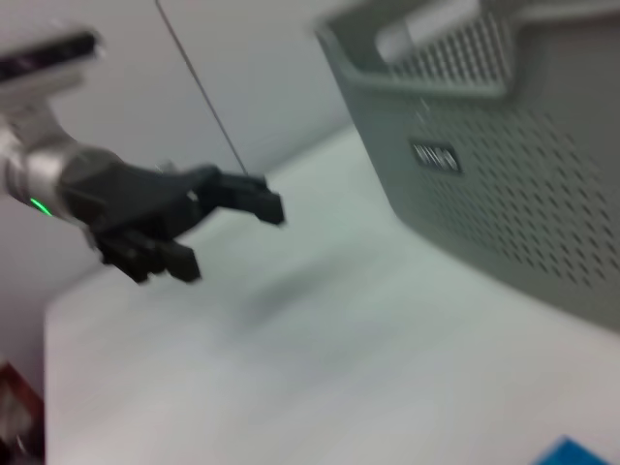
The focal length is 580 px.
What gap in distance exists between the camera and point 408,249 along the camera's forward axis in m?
0.484

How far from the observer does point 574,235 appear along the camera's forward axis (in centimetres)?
30.7

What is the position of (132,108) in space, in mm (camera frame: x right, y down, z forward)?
(-247, -170, 793)

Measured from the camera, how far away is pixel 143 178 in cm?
37.6

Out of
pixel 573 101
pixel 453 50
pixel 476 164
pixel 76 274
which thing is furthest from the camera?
pixel 76 274

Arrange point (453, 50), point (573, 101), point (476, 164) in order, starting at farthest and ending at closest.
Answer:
point (453, 50) > point (476, 164) > point (573, 101)

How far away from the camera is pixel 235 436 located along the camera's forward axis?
1.271 feet

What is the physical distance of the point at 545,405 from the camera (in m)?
0.311

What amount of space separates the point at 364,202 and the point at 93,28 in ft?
1.402

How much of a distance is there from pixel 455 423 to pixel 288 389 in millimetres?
125

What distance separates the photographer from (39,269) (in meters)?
0.809

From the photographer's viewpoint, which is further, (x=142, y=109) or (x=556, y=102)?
(x=142, y=109)

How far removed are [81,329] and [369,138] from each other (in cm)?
36.6

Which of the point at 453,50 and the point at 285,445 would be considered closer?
the point at 285,445

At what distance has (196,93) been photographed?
81.9 cm

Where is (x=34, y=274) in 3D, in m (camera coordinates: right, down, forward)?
(-0.384, 0.055, 0.809)

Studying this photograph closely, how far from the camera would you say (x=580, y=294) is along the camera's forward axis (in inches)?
13.14

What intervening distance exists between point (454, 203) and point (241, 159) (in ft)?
1.731

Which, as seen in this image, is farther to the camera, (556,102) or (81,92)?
(81,92)

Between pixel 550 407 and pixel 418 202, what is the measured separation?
19.8 centimetres

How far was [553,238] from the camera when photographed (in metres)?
0.324

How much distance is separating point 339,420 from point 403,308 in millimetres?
101

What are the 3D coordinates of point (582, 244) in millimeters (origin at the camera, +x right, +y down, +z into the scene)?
(137, 5, 304)
